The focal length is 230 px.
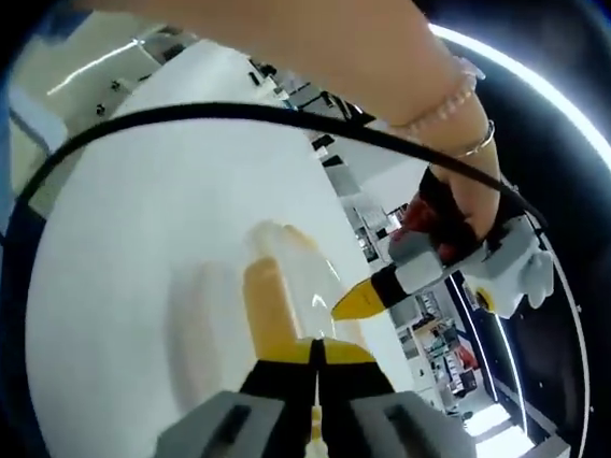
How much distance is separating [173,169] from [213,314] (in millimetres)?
157

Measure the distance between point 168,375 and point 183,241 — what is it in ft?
0.38

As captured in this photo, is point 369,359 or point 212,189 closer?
point 369,359

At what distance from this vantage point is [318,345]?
0.10 meters

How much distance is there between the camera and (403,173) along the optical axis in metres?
3.01

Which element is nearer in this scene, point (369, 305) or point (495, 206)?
point (495, 206)

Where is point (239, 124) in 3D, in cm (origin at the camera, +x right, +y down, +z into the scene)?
(-15.6, -24.6, 47.3)

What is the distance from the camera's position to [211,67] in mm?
491

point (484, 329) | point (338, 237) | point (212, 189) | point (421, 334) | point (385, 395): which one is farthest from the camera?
point (484, 329)

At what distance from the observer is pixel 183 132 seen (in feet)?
0.83

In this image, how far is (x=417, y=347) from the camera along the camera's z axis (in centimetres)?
193.5

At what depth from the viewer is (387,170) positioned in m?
2.89

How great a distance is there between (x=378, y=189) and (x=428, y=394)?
2.75m

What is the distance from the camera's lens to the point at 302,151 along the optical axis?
1146 millimetres

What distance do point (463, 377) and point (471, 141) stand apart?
5659 millimetres

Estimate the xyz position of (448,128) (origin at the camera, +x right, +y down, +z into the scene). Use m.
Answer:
(0.066, -0.049, 0.084)

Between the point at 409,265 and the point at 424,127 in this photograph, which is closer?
the point at 424,127

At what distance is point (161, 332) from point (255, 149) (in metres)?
0.43

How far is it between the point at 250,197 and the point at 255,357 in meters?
0.24

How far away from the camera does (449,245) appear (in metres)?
0.13

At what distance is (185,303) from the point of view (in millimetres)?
151

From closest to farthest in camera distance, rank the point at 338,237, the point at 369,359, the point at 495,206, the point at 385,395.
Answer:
the point at 385,395, the point at 369,359, the point at 495,206, the point at 338,237

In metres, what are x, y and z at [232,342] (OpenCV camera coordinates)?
(-0.064, 0.097, 0.170)
